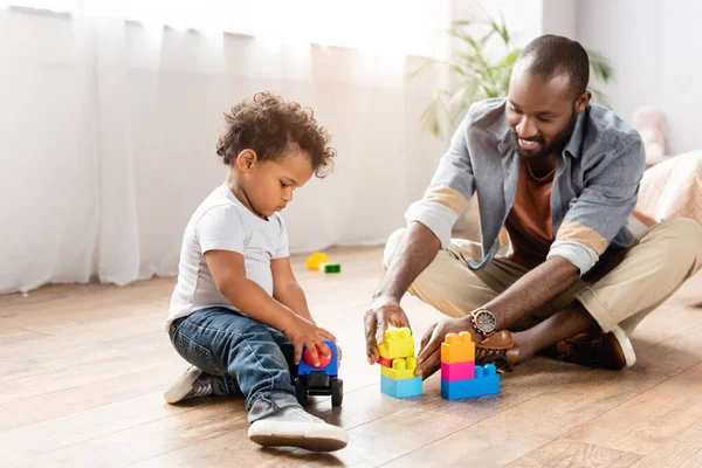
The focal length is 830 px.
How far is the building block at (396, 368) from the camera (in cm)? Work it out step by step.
Edges: (380, 370), (416, 366)
Physical span ≈ 6.8 cm
Span in pixels = √((416 - 380)² + (370 - 366)²) = 36 px
Distance from the camera = focal length · physical span / span in pixels = 830 · 6.8 / 36 = 156.8 cm
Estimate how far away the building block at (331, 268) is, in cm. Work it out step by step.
Edges: (321, 268), (341, 268)
Physical span ≈ 8.0 cm
Span in pixels = 341 - 321 = 20 px
Distance from the camera = focal length · physical span / span in pixels = 830 · 8.0 / 20 = 332.0 cm
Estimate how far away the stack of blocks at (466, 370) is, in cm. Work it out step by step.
Edges: (466, 331), (466, 398)
Physical span ≈ 12.6 cm
Span in pixels = 398 - 331 = 67 px
Distance from the camera = focal length · physical span / span in pixels = 830 · 12.6 / 67 = 156.1 cm
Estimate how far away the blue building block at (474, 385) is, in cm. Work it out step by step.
Edges: (440, 387), (500, 377)
Physical span ≈ 11.5 cm
Span in pixels = √((500 - 440)² + (387 - 377)²) = 61 px
Distance from the camera = focal length · physical span / span in pixels = 830 · 11.5 / 61 = 156.5 cm
